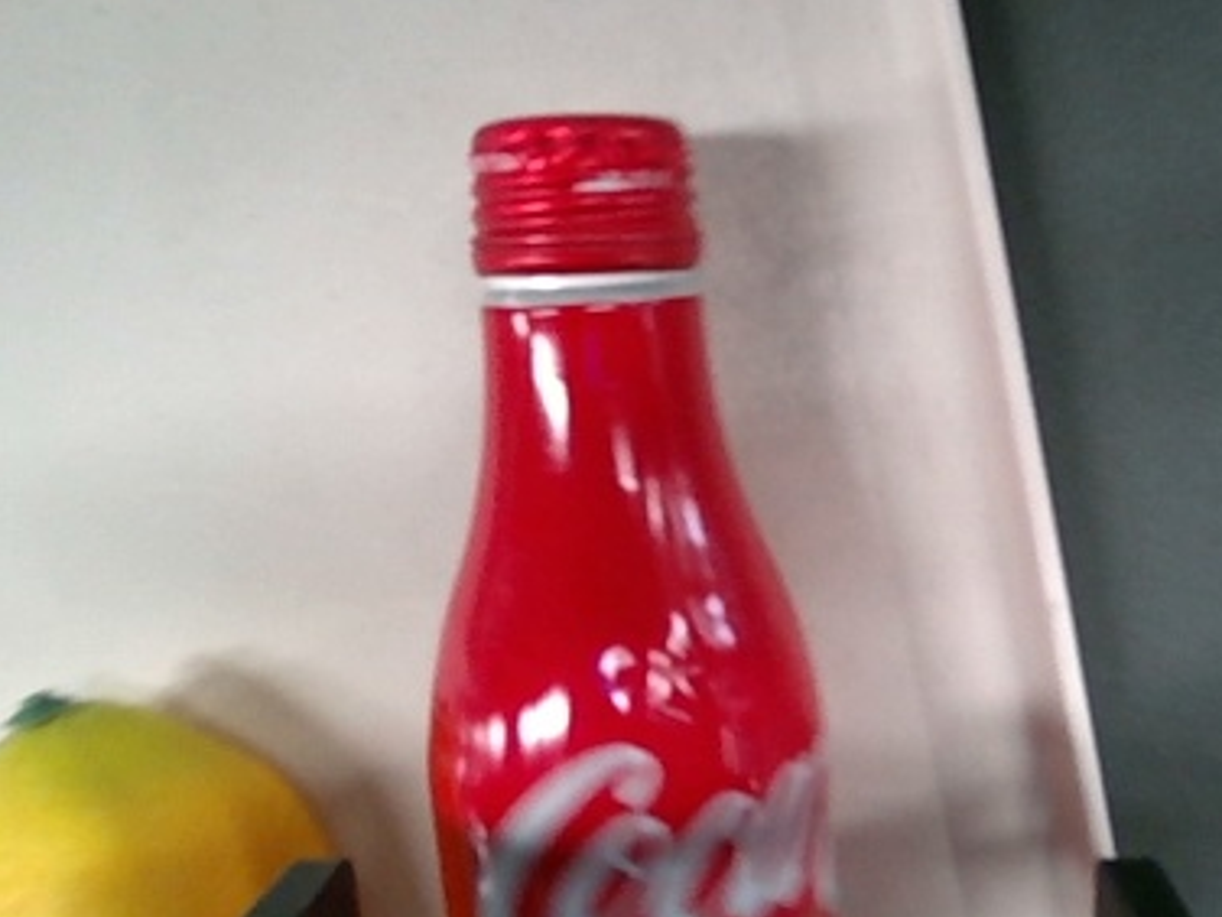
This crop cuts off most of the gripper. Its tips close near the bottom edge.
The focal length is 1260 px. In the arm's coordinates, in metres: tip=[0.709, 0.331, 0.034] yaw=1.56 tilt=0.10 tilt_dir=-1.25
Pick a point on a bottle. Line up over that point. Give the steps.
Bottle: at (632, 749)
Where the gripper would land: (712, 884)
Error right in the picture ≈ -0.006 m
Error up in the picture ≈ 0.022 m
Picture right, in the arm's axes = (cos(yaw), sin(yaw)) = (cos(1.56), sin(1.56)) = (0.011, 1.000)
Picture up, in the arm's axes = (-sin(yaw), cos(yaw)) = (-1.000, 0.011)
Move = error right × picture right + error up × picture up = -0.006 × (0.011, 1.000) + 0.022 × (-1.000, 0.011) = (-0.022, -0.006) m
New position = tip + move = (0.709, 0.331) + (-0.022, -0.006) = (0.687, 0.325) m
Length of the move = √((-0.022)² + (-0.006)²) = 0.023 m
Lined up before moving (within 0.02 m)? 0.023 ≥ 0.02, so no
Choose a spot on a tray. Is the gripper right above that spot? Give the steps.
Tray: at (229, 160)
Where the gripper would land: (712, 884)
Error right in the picture ≈ -0.077 m
Error up in the picture ≈ 0.092 m
Picture right, in the arm's axes = (cos(yaw), sin(yaw)) = (cos(1.56), sin(1.56)) = (0.011, 1.000)
Picture up, in the arm's axes = (-sin(yaw), cos(yaw)) = (-1.000, 0.011)
Move = error right × picture right + error up × picture up = -0.077 × (0.011, 1.000) + 0.092 × (-1.000, 0.011) = (-0.093, -0.076) m
New position = tip + move = (0.709, 0.331) + (-0.093, -0.076) = (0.616, 0.255) m
Length of the move = √((-0.093)² + (-0.076)²) = 0.120 m
Lined up (within 0.02 m)? 0.120 ≥ 0.02, so no
